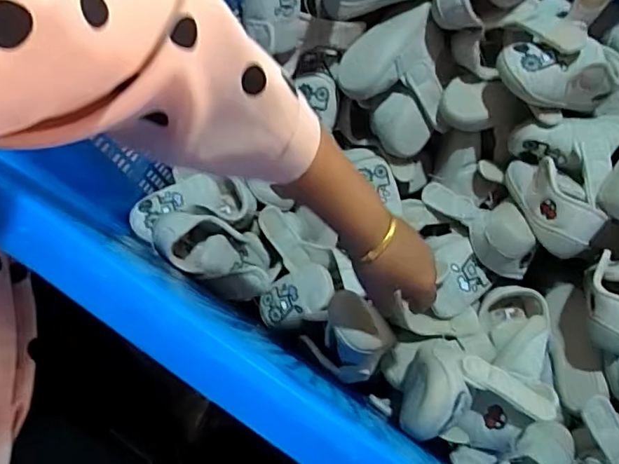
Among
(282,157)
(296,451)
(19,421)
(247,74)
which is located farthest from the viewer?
(19,421)

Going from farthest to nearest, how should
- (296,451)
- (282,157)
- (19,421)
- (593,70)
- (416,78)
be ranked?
(416,78) → (593,70) → (19,421) → (282,157) → (296,451)

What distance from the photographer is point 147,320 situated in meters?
0.225

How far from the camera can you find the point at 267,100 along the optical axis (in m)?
0.301

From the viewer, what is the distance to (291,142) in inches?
12.55

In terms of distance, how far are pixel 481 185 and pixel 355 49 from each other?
23.7 cm

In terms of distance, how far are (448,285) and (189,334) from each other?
428mm

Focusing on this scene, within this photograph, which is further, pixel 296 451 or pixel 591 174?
pixel 591 174

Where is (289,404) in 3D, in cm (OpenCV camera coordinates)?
(-0.8, 7.2, 21.6)

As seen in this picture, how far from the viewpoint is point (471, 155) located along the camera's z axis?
65.0cm

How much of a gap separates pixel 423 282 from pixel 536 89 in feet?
0.930

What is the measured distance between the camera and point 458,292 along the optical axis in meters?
0.596

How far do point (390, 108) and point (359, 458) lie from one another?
20.36 inches

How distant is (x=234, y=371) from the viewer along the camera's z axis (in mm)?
221

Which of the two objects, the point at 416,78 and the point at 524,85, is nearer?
the point at 524,85

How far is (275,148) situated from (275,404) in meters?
0.158

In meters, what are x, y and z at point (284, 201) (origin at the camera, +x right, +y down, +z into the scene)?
(-0.033, -0.040, 0.682)

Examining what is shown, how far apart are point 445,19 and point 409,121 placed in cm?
12.7

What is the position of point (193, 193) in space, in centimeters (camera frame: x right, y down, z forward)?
(-14.3, -4.7, 64.7)

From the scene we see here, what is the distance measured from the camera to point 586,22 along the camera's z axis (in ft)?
1.818

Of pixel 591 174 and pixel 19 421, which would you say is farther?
pixel 591 174

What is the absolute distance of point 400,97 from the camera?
652 millimetres

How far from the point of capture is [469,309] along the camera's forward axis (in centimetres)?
59.8
